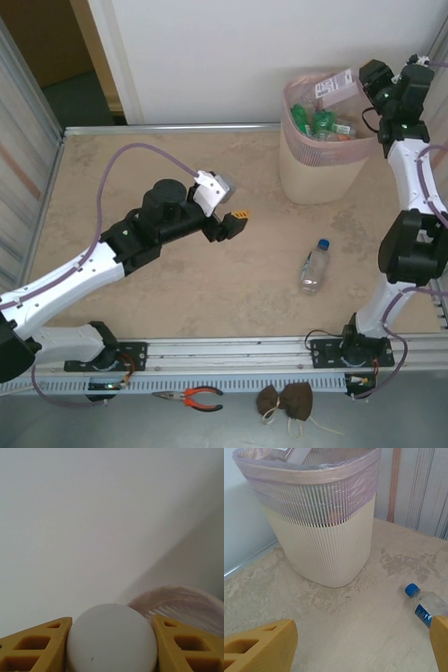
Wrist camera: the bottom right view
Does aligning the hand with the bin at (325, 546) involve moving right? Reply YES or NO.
NO.
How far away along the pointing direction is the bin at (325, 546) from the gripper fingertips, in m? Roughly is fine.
Roughly 0.27 m.
